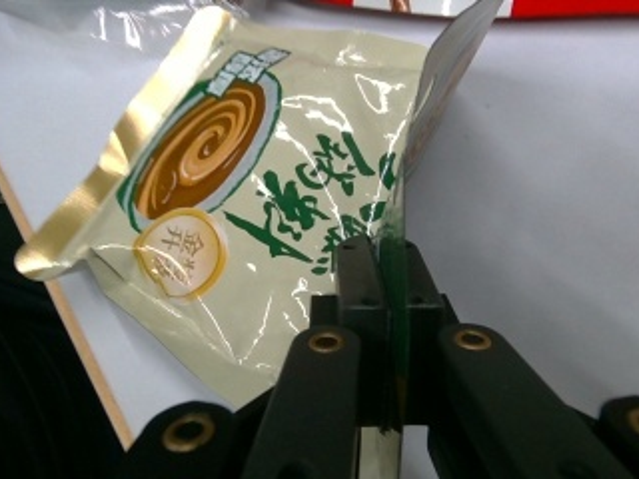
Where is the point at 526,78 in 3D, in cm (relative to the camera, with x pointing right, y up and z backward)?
(6.8, 5.3, -13.9)

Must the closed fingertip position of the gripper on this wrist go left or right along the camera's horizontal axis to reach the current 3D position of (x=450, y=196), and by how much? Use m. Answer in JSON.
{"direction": "right", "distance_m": 0.027}

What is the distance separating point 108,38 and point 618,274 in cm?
23.0

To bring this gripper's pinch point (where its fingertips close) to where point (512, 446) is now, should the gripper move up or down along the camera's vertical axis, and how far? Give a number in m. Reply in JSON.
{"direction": "down", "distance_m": 0.017}

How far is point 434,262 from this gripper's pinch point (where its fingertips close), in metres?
0.02

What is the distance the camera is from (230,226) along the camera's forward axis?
5.30 inches

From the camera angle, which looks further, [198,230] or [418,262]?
[198,230]

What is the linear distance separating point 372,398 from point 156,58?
0.18 metres

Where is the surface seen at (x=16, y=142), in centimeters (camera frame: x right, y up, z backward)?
(-14.0, 4.5, -20.6)

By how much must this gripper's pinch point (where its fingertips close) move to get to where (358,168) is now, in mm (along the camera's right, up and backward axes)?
(-1, 29, -27)

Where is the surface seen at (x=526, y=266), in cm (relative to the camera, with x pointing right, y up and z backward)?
(5.7, -0.7, -11.7)

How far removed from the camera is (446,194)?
0.13 m

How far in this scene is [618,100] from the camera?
0.13 metres

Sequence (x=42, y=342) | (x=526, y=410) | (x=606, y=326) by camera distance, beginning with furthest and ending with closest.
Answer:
(x=42, y=342)
(x=606, y=326)
(x=526, y=410)

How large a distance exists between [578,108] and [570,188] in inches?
1.11

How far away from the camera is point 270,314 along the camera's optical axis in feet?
0.42

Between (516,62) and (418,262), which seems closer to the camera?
(418,262)

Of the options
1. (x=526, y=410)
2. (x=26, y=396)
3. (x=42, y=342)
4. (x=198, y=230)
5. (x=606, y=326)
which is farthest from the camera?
(x=42, y=342)

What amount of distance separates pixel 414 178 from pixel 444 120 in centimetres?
2.4

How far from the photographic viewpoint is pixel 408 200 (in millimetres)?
136

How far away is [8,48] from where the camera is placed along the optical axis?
23.8 cm

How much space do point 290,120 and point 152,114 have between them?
0.06 metres

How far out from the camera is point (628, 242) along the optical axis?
0.366ft

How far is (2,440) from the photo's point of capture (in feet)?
0.69

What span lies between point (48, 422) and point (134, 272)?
0.467ft

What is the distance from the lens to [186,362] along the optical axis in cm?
13.3

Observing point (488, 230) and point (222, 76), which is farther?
point (222, 76)
